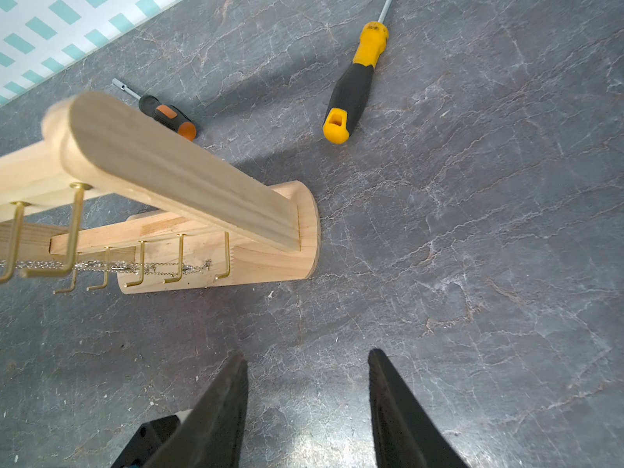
Please indicate whether the yellow-handled screwdriver at 349,96 is to the right or left of the gripper jaws in the image.
A: right B: left
Answer: A
Suppose the upper-bar peg at 79,202 doesn't move. Would the gripper need to move left to come in line with it?
A: No B: Yes
Answer: B
Select left or right: which side of the hand is the orange-and-black screwdriver at 162,112 on in the photo?
A: left B: right
Answer: A
Which vertical direction in the frame gets the upper-bar peg at 79,202 over to the yellow-handled screwdriver at 349,96?
A: up B: down
Answer: A
Which way, closer to the camera or farther from it, must the yellow-handled screwdriver at 349,96 be carried to arrive at the upper-bar peg at 79,202?
A: closer B: farther
Answer: A
If the orange-and-black screwdriver at 162,112 stays put, does the upper-bar peg at 79,202 need a nudge closer to the camera or farther from the camera to meet it?
A: farther B: closer
Answer: A
Moving the upper-bar peg at 79,202 toward the orange-and-black screwdriver at 162,112: up or down, as seen in the picture?
A: down B: up
Answer: B
